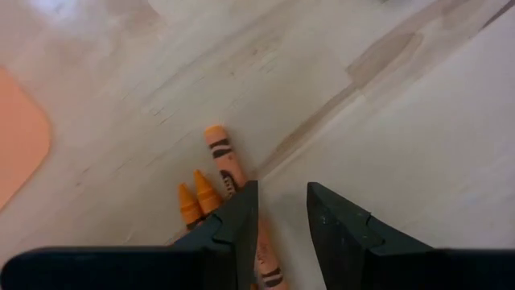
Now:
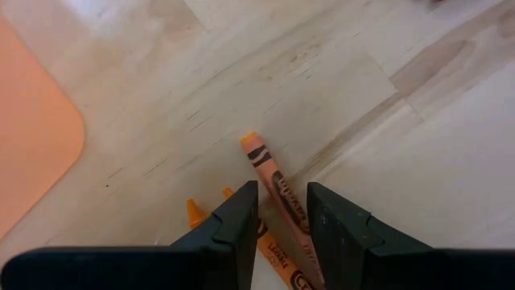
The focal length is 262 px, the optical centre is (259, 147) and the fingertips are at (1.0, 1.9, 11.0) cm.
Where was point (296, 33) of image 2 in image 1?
[255, 27]
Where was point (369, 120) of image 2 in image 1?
[327, 111]
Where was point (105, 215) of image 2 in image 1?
[77, 213]
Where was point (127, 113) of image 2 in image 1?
[92, 111]
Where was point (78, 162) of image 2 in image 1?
[46, 161]
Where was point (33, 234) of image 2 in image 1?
[7, 235]
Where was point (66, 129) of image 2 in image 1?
[31, 128]
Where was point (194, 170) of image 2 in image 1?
[162, 165]
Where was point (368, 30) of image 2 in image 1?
[325, 23]
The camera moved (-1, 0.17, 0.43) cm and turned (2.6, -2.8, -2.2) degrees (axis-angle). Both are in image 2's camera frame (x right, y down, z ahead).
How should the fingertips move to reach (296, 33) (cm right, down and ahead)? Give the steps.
In image 1: (255, 27)
Lens distortion: small
Corrected for the turn = (255, 27) rotated by (-2.6, 2.8, 2.2) degrees = (272, 41)
Shift in x = 272 - 296 = -24 px
Pixels from centre = 272 - 259 = 13 px
Depth = (focal length * move right - pixels from centre * move ahead) / shift = (262 * (-1) - 13 * 0.43) / (-24) = (-262 - 5.59) / (-24) = -267.59 / (-24) = 11.1 cm
Right of the camera = (x - centre x) * depth / focal length = (296 - 259) * 11.1 / 262 = 1.6 cm
Down from the camera = (y - centre y) * depth / focal length = (33 - 147) * 11.1 / 262 = -4.8 cm
Offset = (right, down, depth) - fingertips = (1.6, -4.8, 11.1) - (1.0, 1.9, 11.0) = (0.6, -6.7, 0.1) cm
Between the fingers? no
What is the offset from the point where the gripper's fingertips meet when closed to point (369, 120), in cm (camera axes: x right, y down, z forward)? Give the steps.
In image 1: (327, 111)
Lens distortion: small
Corrected for the turn = (327, 111) rotated by (-2.6, 2.8, 2.2) degrees = (342, 126)
Shift in x = 342 - 369 = -27 px
Pixels from centre = 342 - 259 = 83 px
Depth = (focal length * move right - pixels from centre * move ahead) / shift = (262 * (-1) - 83 * 0.43) / (-27) = (-262 - 35.69) / (-27) = -297.69 / (-27) = 11.0 cm
Right of the camera = (x - centre x) * depth / focal length = (369 - 259) * 11.0 / 262 = 4.6 cm
Down from the camera = (y - centre y) * depth / focal length = (120 - 147) * 11.0 / 262 = -1.1 cm
Offset = (right, down, depth) - fingertips = (4.6, -1.1, 11.0) - (1.0, 1.9, 11.0) = (3.6, -3.0, 0.0) cm
Between the fingers? no
